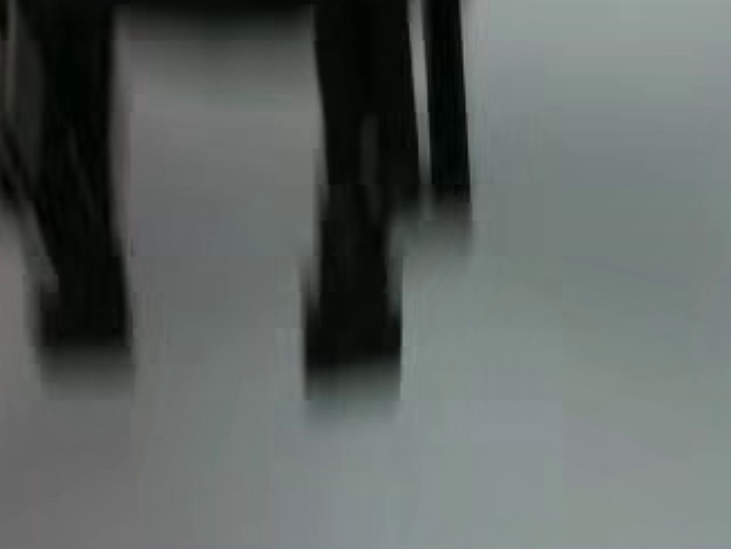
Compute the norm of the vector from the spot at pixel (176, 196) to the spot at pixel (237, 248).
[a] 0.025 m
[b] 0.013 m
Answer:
a
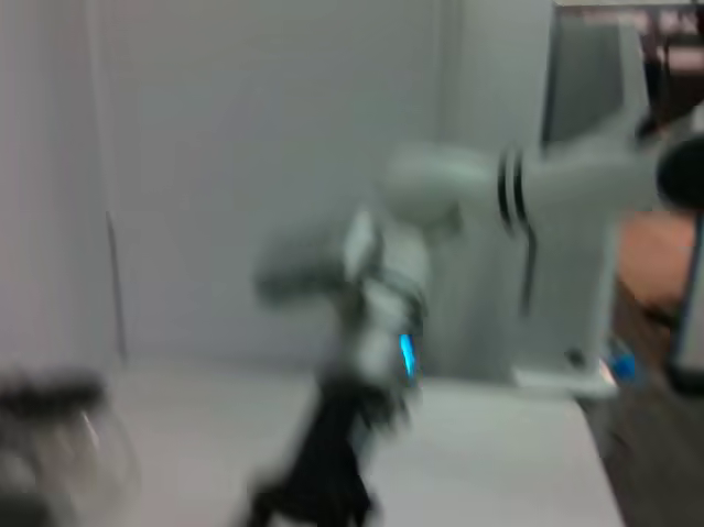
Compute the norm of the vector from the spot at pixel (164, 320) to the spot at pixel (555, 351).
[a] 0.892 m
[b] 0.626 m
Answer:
b
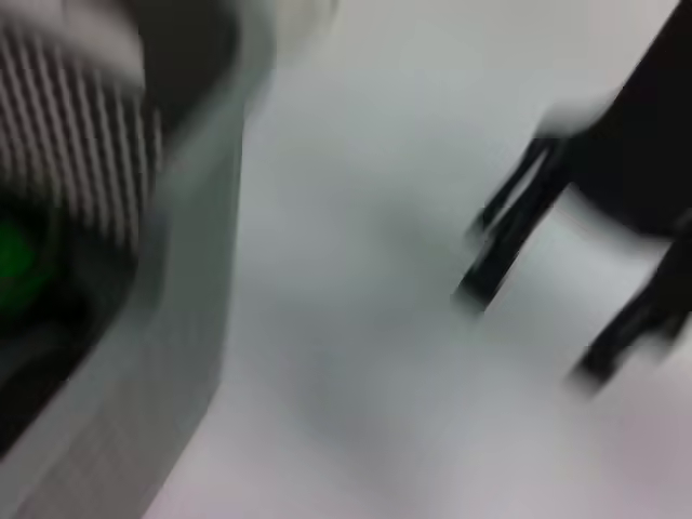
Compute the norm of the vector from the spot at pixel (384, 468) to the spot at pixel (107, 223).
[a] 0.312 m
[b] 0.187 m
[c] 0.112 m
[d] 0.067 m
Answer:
b
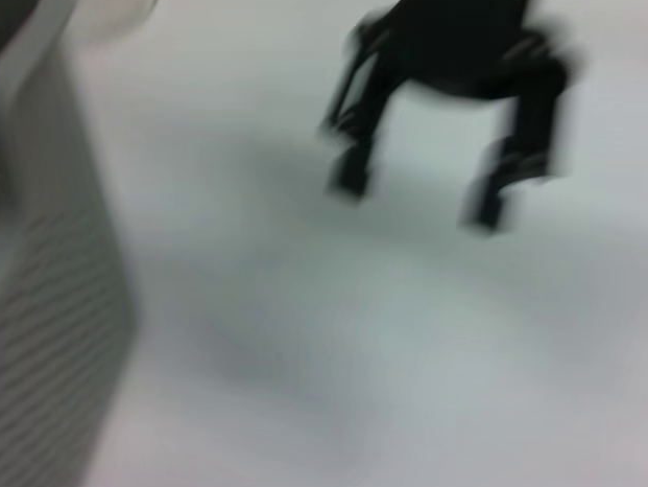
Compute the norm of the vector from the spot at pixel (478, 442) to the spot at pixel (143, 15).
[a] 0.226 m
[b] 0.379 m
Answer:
b
